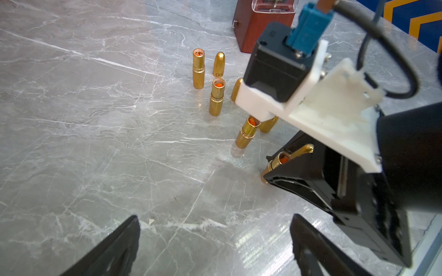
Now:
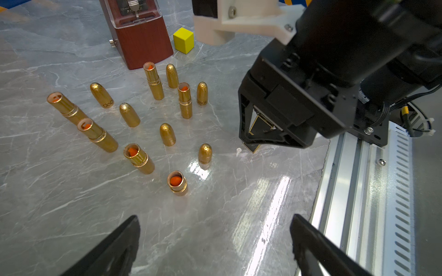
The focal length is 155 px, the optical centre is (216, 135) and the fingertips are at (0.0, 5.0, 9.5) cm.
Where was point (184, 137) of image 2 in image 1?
[279, 130]
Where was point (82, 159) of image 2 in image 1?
[190, 111]
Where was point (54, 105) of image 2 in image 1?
[194, 59]
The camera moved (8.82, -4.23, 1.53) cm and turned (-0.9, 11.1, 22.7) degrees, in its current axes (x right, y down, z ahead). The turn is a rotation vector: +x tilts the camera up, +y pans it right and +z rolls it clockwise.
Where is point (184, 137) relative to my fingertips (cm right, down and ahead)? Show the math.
In image 1: (279, 130)
Lens distortion: small
Without the rotation = (279, 130) rotated by (0.9, -11.1, -22.7) degrees = (240, 111)
Disparity in x = 240 - 184 = 56 px
Pixels from centre = 240 - 216 = 24 px
Depth = (focal length · move right - pixels from centre · move ahead) / disparity = (155 · 8.82 - 24 · 1.53) / 56 = (1367.1 - 36.72) / 56 = 1330.38 / 56 = 23.8 cm
Right of the camera = (x - centre x) · depth / focal length = (184 - 216) · 23.8 / 155 = -4.9 cm
Down from the camera = (y - centre y) · depth / focal length = (137 - 135) · 23.8 / 155 = 0.3 cm
From the fingertips = (right, down, depth) - fingertips = (-4.9, 0.3, 23.8) - (0.0, 5.0, 9.5) = (-4.9, -4.7, 14.3) cm
Between the fingers? no
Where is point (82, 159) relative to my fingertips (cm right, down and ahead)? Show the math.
In image 1: (190, 111)
Lens distortion: small
Without the rotation = (190, 111) rotated by (0.9, -11.1, -22.7) degrees = (150, 126)
Disparity in x = 150 - 82 = 68 px
Pixels from centre = 150 - 216 = -66 px
Depth = (focal length · move right - pixels from centre · move ahead) / disparity = (155 · 8.82 - (-66) · 1.53) / 68 = (1367.1 - (-100.98)) / 68 = 1468.08 / 68 = 21.6 cm
Right of the camera = (x - centre x) · depth / focal length = (82 - 216) · 21.6 / 155 = -18.7 cm
Down from the camera = (y - centre y) · depth / focal length = (159 - 135) · 21.6 / 155 = 3.3 cm
From the fingertips = (right, down, depth) - fingertips = (-18.7, 3.3, 21.6) - (0.0, 5.0, 9.5) = (-18.7, -1.7, 12.1) cm
Between the fingers? no
